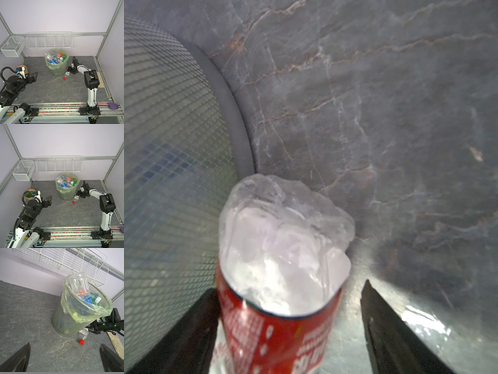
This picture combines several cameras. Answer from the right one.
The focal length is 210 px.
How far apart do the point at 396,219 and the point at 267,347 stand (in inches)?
2.84

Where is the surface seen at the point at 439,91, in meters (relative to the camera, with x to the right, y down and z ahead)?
(0.050, -0.035, 0.086)

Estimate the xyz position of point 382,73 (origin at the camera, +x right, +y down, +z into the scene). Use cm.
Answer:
(3.1, -4.6, 9.3)

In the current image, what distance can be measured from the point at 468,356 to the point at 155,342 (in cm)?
14.3

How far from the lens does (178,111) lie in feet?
0.290

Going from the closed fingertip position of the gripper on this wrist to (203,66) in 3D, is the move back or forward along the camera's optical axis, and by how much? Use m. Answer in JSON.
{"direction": "forward", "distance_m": 0.024}

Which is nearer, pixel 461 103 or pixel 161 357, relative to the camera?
pixel 161 357

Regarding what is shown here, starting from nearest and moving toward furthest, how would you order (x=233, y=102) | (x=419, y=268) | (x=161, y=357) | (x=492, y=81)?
(x=161, y=357) → (x=492, y=81) → (x=419, y=268) → (x=233, y=102)

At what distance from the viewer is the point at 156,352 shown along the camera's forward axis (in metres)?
0.058

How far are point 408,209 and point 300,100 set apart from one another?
7.3 cm

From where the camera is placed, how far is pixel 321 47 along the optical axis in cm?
10.2

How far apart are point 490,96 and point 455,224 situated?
4.6cm

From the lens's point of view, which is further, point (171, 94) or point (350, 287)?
point (350, 287)

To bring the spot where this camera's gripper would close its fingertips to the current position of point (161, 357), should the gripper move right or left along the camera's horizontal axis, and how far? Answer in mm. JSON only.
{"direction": "left", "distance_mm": 31}

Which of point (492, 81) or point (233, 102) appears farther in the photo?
point (233, 102)

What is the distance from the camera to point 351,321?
4.81 inches

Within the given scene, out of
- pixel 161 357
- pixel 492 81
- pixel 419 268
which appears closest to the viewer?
pixel 161 357

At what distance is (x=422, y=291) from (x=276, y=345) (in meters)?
0.072

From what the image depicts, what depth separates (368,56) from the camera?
9.4cm

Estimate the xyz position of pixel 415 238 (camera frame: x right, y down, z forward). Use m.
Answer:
(0.046, 0.022, 0.100)

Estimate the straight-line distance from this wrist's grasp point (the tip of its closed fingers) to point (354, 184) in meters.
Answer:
0.059

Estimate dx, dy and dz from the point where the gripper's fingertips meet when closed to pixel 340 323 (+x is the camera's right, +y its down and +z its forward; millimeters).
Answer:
(27, 26, 30)

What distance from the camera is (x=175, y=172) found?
0.276 feet

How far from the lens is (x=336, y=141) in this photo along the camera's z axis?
0.107 metres

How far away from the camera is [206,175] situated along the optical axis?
98 mm

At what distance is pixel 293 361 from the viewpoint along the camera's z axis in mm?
69

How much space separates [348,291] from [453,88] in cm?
10.2
